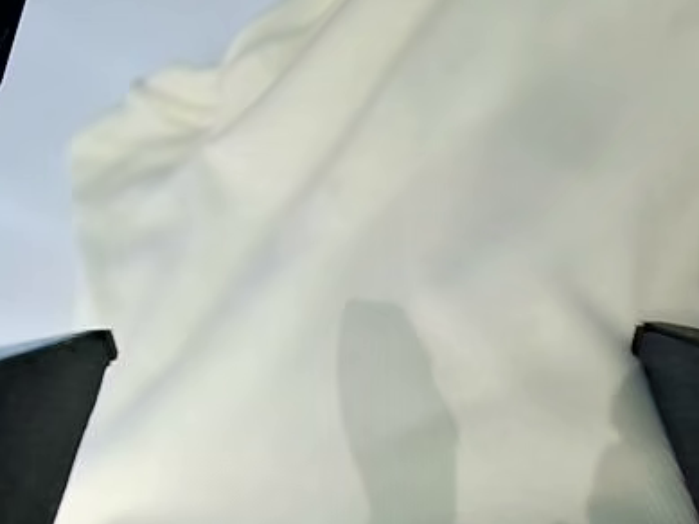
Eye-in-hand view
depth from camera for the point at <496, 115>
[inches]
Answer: 5.3 in.
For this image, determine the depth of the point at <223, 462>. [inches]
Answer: 6.1 in.
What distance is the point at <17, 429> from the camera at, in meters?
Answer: 0.076 m.
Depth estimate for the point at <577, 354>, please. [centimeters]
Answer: 9.6 cm.
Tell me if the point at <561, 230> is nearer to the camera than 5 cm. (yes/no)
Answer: No.
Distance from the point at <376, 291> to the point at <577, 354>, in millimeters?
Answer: 56 mm.
